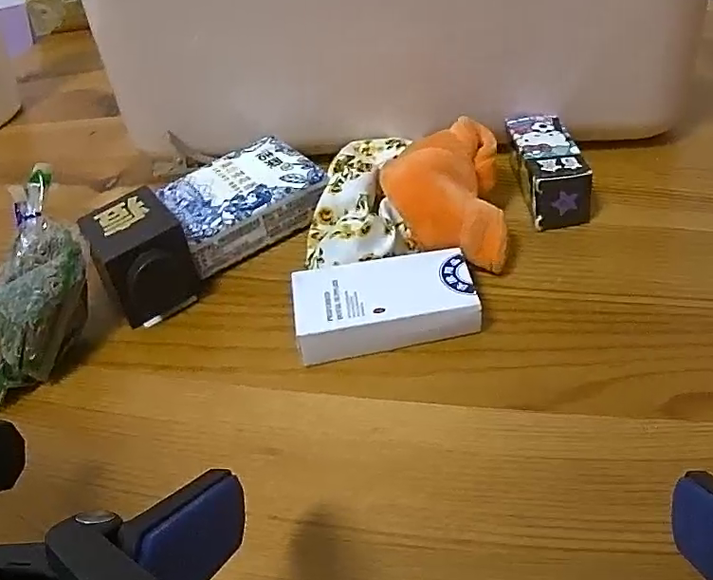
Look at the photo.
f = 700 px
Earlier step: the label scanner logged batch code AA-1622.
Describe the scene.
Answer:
Several small packages and a soft plush-like item lie on a wooden surface in front of a large pale container. A tied clear bag with greenish contents sits at the left. Dark gripper parts with blue pads show along the bottom.
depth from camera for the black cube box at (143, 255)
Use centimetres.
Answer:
23.9
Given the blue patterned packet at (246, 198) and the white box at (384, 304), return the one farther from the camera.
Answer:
blue patterned packet
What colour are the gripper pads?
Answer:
The gripper pads are dark blue.
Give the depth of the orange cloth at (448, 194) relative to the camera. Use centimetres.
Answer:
24.0
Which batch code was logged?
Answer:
AA-1622
